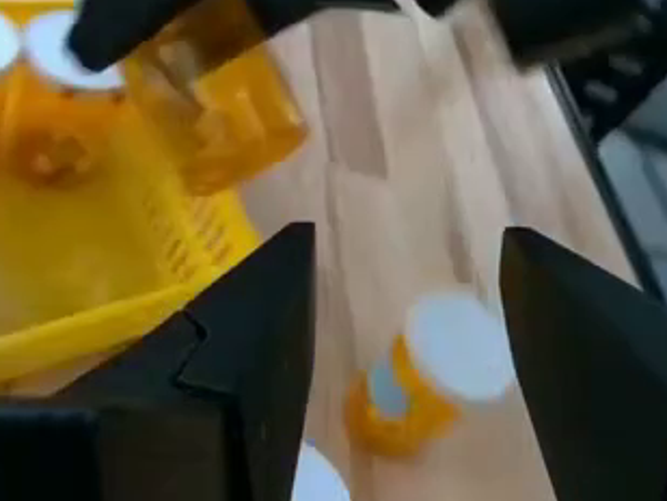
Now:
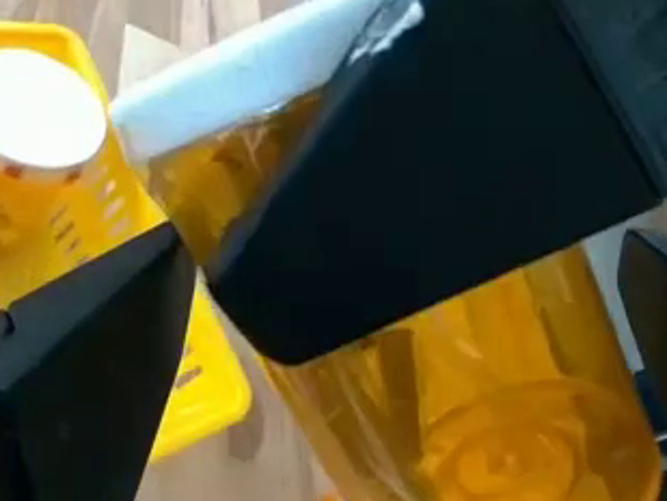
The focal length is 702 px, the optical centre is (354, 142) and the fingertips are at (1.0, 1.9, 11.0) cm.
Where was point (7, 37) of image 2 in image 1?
[67, 2]
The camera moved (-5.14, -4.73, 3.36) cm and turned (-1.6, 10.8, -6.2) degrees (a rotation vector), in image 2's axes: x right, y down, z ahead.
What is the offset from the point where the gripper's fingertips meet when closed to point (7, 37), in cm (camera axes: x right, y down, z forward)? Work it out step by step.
Match in image 1: (67, 2)
Lens distortion: small
With the camera's turn undone = (67, 2) rotated by (1.6, -10.8, 6.2) degrees = (-84, -75)
Disparity in y = -75 - 37 = -112 px
Pixels from centre = -75 - 142 = -217 px
Depth = (focal length * move down - pixels from centre * move ahead) / disparity = (702 * (-4.73) - (-217) * 3.36) / (-112) = (-3320.46 - (-729.12)) / (-112) = -2591.34 / (-112) = 23.1 cm
Right of the camera = (x - centre x) * depth / focal length = (7 - 354) * 23.1 / 702 = -11.4 cm
Down from the camera = (y - centre y) * depth / focal length = (37 - 142) * 23.1 / 702 = -3.5 cm
Offset = (right, down, depth) - fingertips = (-11.4, -3.5, 23.1) - (1.0, 1.9, 11.0) = (-12.4, -5.4, 12.1) cm
Between the fingers? no
